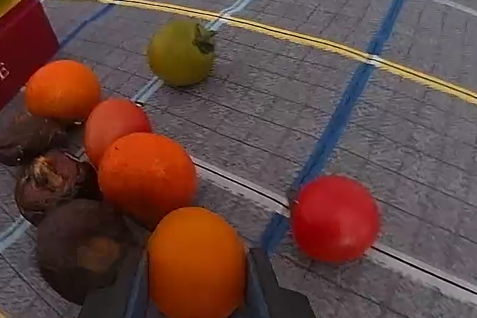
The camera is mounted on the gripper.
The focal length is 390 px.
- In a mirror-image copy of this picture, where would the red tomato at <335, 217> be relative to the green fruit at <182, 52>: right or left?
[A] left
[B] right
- [A] left
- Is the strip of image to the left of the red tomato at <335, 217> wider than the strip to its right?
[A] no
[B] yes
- [B] yes
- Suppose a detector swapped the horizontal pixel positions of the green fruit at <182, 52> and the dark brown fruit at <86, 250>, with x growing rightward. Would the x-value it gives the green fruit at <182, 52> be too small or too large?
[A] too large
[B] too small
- [B] too small
